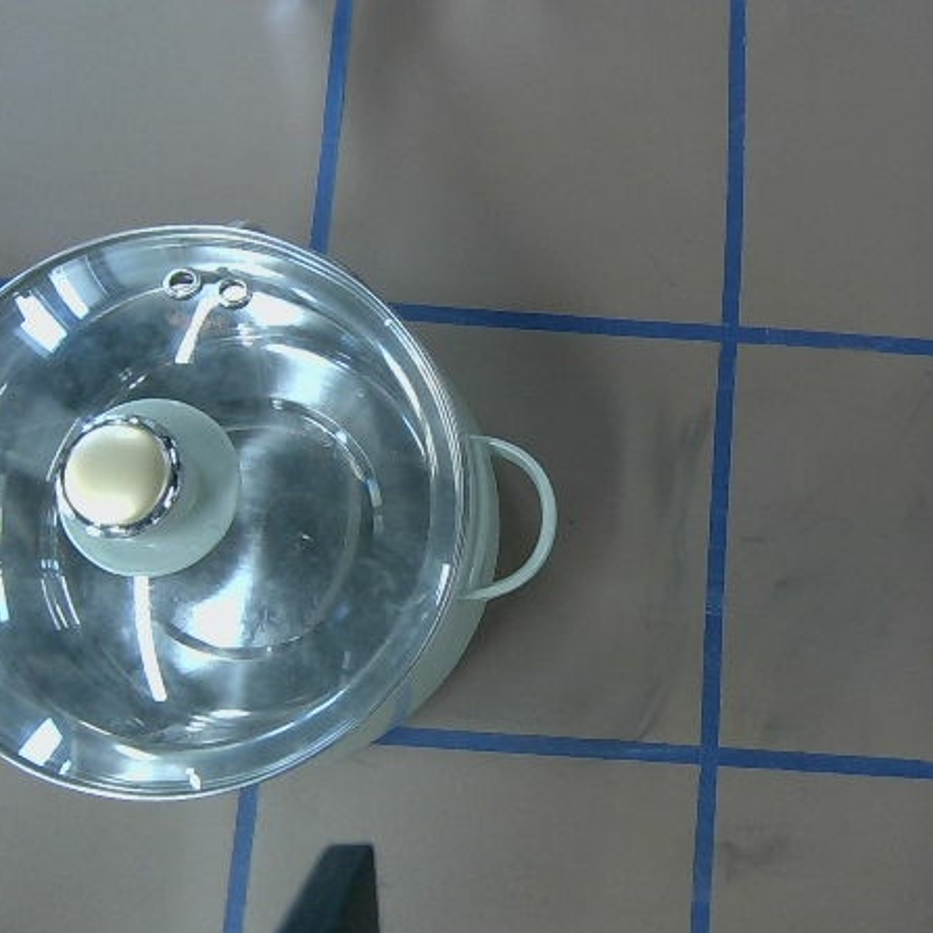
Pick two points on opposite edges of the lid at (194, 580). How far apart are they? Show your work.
Actual size ≈ 24.2 cm
Endpoints: (194, 228), (194, 794)
Size in the image = 794 - 228 = 566 px
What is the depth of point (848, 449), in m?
0.55
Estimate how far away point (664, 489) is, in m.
0.54
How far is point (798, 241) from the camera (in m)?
0.57
